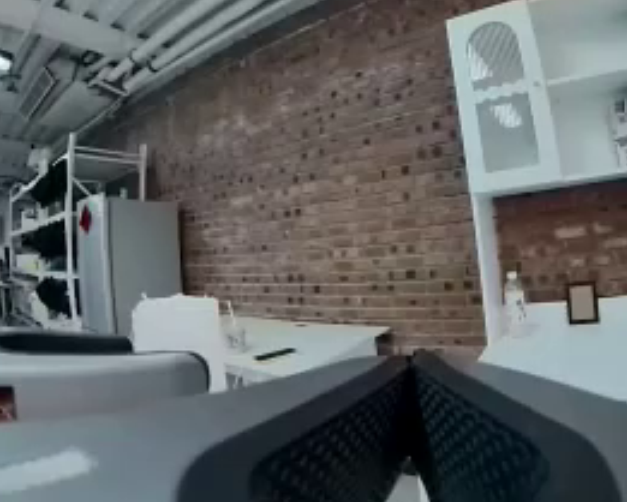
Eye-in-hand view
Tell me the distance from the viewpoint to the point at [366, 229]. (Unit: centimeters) 168.3
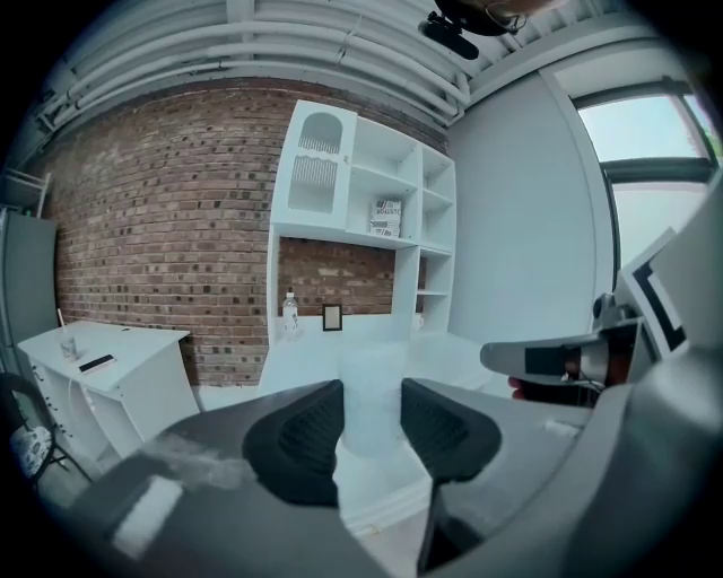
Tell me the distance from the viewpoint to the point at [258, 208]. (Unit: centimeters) 78.4
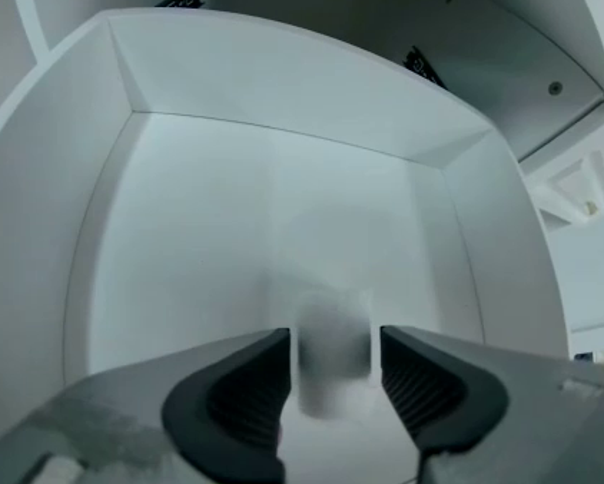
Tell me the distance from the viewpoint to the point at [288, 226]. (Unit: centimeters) 14.3
